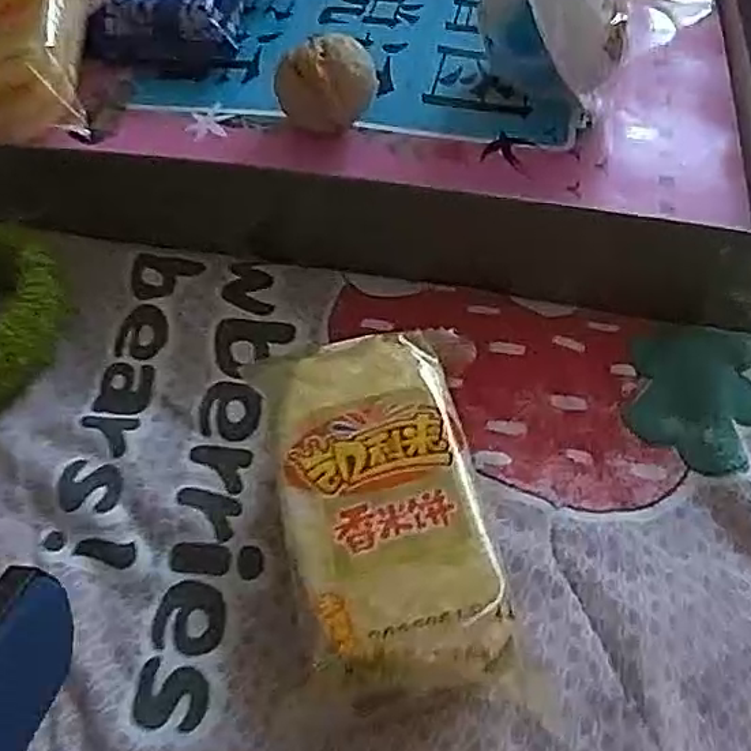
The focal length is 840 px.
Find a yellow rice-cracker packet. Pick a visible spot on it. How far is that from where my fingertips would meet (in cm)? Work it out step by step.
Where the fingertips would meet: at (430, 562), depth ≈ 12.9 cm
Yellow rice-cracker packet: at (389, 543), depth ≈ 15.4 cm
Forward = object depth − fingertip depth = 15.4 − 12.9 = 2.5 cm
Right of the fingertips ≈ -0.7 cm
Down from the fingertips ≈ 0.3 cm
Straight-line distance = √(forward² + right² + down²) = √(2.5² + (-0.7)² + 0.3²) = 2.6 cm
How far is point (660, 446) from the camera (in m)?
0.200
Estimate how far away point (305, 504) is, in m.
0.162
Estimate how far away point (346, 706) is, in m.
0.152
